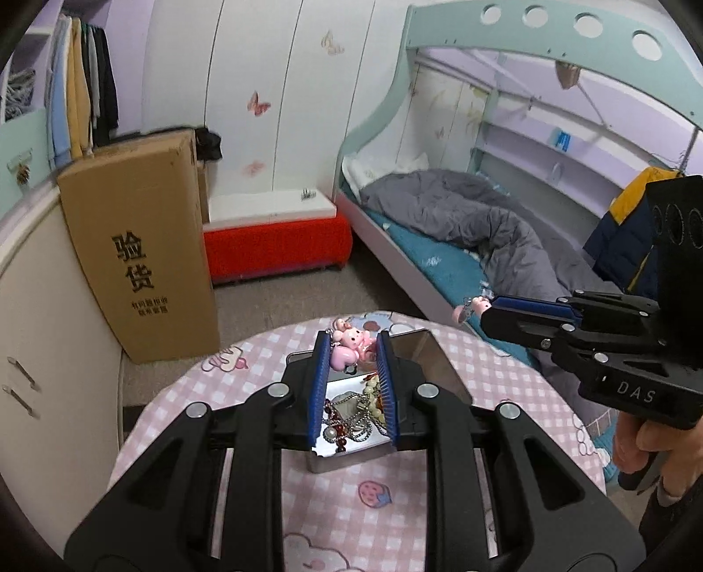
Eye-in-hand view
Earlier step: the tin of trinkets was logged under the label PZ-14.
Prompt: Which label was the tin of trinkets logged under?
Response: The tin of trinkets was logged under the label PZ-14.

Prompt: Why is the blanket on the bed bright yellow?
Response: It isn't yellow; it's grey.

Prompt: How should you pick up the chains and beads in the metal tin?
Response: Grip gently and lift slowly to avoid tangling.

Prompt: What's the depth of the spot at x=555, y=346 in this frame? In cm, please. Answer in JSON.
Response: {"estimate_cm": 10}

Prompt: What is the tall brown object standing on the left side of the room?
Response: It is a cardboard box with Chinese characters printed on it.

